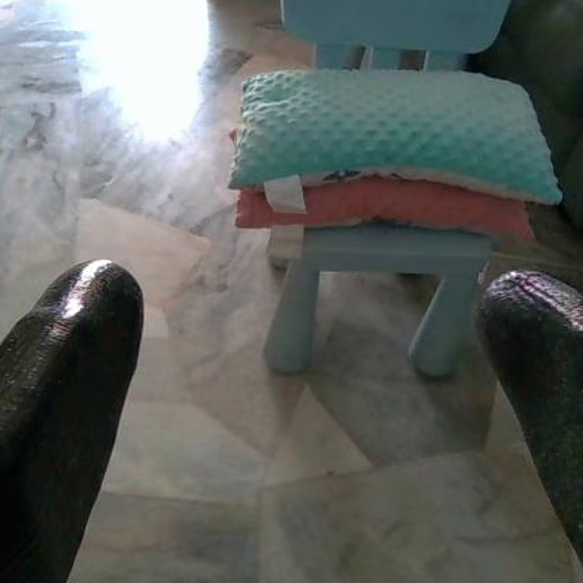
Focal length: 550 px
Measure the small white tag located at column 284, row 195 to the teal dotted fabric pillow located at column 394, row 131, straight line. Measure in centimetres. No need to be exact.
About 17 cm
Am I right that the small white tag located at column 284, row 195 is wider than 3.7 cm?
Yes
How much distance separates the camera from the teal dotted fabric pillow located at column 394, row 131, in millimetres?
About 718 mm
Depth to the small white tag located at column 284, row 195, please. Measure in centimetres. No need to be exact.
About 73 cm
